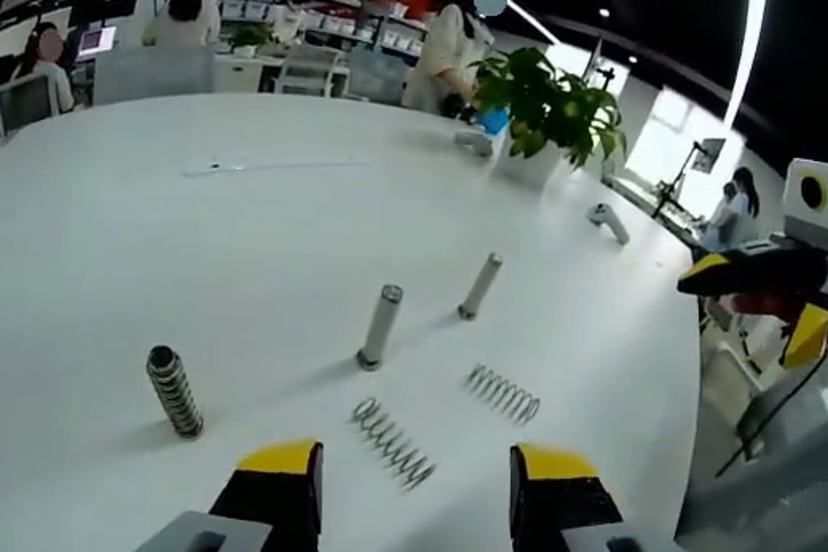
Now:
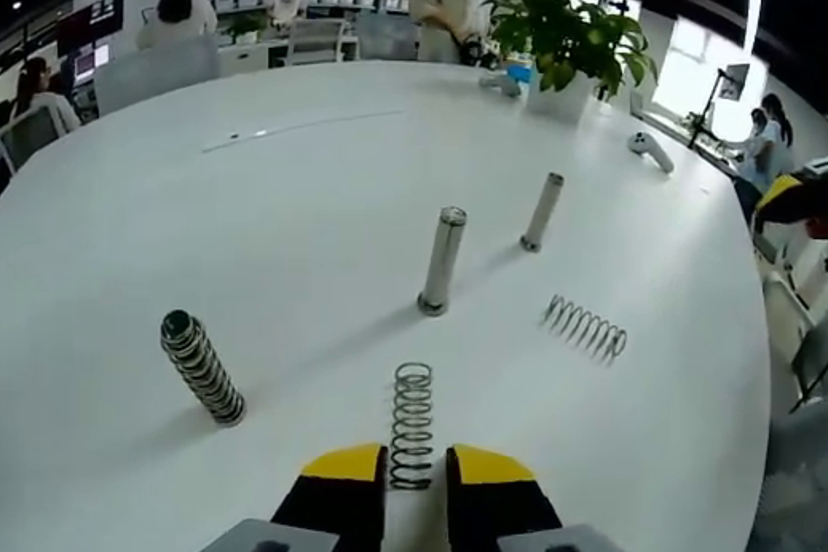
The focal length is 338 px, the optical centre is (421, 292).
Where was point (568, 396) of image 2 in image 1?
[480, 451]
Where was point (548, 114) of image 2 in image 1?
[514, 179]
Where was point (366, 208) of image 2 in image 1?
[325, 261]
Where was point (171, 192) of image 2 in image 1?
[152, 211]
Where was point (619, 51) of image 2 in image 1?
[593, 124]
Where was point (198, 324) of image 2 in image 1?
[178, 358]
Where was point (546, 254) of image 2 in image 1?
[480, 323]
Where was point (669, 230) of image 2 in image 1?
[610, 303]
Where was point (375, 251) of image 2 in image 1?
[327, 305]
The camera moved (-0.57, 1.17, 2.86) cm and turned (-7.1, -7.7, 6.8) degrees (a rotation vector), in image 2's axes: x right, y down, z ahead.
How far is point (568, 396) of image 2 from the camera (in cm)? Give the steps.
Same point in image 1: (480, 451)
Lens distortion: too large to triangulate
Estimated depth ≈ 15.1 cm
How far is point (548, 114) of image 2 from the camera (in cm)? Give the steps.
Same point in image 1: (514, 179)
Lens distortion: too large to triangulate
Estimated depth ≈ 63.3 cm
